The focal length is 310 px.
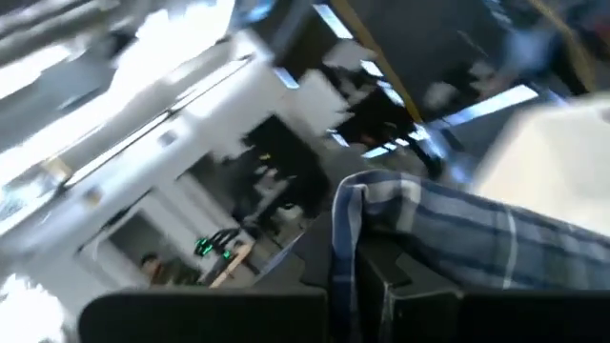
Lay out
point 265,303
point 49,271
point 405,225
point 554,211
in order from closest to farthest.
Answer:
point 265,303 < point 405,225 < point 554,211 < point 49,271

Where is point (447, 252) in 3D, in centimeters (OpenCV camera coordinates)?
(4.2, 2.3, 9.2)

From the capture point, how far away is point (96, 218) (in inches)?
148.80

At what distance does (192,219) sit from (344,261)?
422.6cm

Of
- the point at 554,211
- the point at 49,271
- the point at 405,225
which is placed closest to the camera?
the point at 405,225

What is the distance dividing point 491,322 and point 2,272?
500.8 centimetres

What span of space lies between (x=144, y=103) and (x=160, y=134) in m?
0.440

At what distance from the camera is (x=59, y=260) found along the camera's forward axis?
3.637m

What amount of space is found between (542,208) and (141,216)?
4.214 meters

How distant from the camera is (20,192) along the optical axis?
3.400 m

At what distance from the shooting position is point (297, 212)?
3999 mm

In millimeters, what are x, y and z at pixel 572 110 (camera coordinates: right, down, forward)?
(495, -121, 571)

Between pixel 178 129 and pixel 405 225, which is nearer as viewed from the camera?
pixel 405 225

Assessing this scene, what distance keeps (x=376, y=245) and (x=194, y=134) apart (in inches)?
172.72

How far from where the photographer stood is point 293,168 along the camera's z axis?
407.5 cm

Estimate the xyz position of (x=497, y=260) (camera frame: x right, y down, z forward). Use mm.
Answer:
(58, 26, 94)

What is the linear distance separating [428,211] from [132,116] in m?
4.520

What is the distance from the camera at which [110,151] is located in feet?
12.568

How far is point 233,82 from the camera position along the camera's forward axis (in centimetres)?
430.8

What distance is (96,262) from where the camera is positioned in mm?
3713

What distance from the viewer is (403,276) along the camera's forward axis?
6.1cm

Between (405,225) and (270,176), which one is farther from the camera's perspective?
(270,176)

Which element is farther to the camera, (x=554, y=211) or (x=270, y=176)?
(x=270, y=176)
